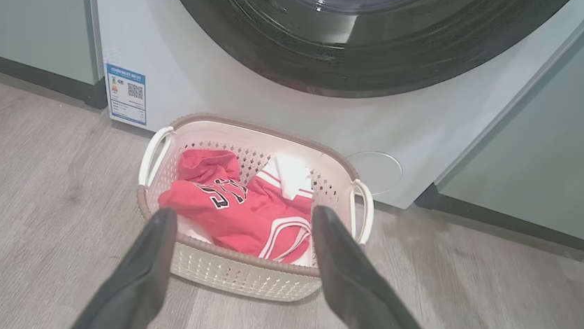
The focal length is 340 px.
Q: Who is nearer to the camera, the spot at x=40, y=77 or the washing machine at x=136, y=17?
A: the washing machine at x=136, y=17
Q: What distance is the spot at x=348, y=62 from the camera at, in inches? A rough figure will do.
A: 19 inches
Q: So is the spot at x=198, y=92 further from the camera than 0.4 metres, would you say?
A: yes
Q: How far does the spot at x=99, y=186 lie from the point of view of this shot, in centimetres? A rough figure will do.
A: 57 centimetres
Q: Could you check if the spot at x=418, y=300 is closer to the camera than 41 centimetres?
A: no
